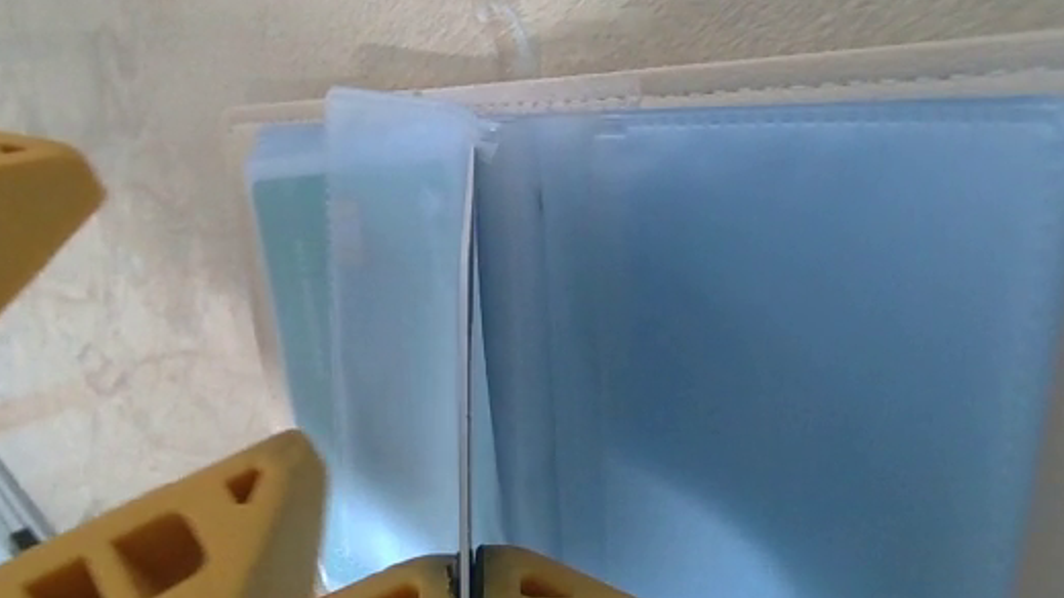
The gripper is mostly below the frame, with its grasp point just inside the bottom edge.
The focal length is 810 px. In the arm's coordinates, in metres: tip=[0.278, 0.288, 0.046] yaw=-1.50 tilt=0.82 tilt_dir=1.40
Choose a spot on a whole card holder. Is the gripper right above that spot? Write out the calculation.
Whole card holder: at (802, 70)
Where the gripper would land: (639, 488)
Gap right in the picture ~ 0.017 m
Gap up in the picture ~ 0.058 m
Picture right, in the arm's axes = (cos(yaw), sin(yaw)) = (cos(-1.50), sin(-1.50)) = (0.071, -0.997)
Picture up, in the arm's axes = (-sin(yaw), cos(yaw)) = (0.997, 0.071)
Move = gap right * picture right + gap up * picture up = 0.017 * (0.071, -0.997) + 0.058 * (0.997, 0.071) = (0.059, -0.013) m
Target = tip + move = (0.278, 0.288) + (0.059, -0.013) = (0.337, 0.275) m
Distance to move = sqrt(0.059**2 + (-0.013)**2) = 0.060 m
Lined up (within 0.02 m)? 0.060 >= 0.02, so no
